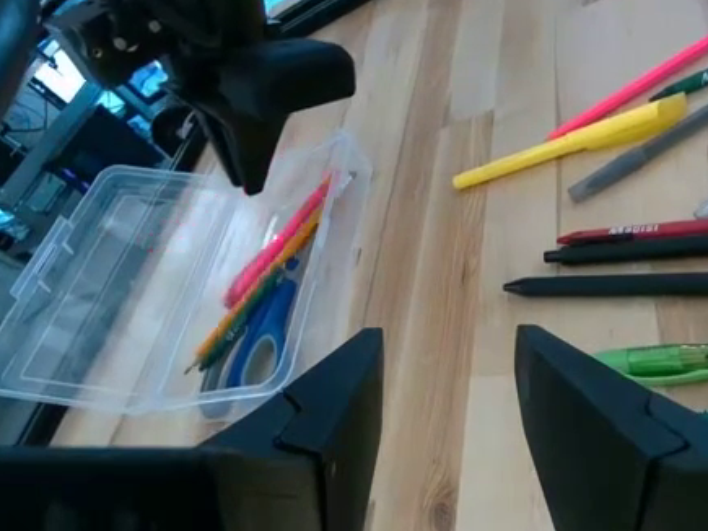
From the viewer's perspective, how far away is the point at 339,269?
1.209 feet

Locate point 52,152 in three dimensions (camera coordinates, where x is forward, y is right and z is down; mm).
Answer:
(3220, -1744, -660)

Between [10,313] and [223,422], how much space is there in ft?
0.587

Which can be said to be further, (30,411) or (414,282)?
(30,411)

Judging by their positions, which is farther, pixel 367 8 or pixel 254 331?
pixel 367 8

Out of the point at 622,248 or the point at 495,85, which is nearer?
the point at 622,248

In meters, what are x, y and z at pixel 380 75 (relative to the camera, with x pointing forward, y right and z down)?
(0.499, 0.025, -0.180)

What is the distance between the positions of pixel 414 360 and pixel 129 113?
3.879m

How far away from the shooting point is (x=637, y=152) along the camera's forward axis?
260mm

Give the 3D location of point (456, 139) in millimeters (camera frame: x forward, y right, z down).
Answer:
(371, 74, -90)

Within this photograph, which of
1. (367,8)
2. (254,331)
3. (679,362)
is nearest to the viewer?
(679,362)

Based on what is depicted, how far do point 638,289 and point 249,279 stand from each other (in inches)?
10.55

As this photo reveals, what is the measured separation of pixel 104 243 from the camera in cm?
46.9

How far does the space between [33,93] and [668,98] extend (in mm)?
4009

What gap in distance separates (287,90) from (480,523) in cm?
21.2

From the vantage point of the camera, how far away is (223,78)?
268mm

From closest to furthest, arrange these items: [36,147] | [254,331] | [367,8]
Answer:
[254,331] < [367,8] < [36,147]

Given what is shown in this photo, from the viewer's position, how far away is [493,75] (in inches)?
15.28

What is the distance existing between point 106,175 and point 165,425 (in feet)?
0.734

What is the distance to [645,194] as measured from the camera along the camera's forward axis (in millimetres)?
250

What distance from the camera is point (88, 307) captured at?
0.446 meters

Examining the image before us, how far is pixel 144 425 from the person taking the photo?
40.4 cm

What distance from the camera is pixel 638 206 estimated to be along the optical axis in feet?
0.816
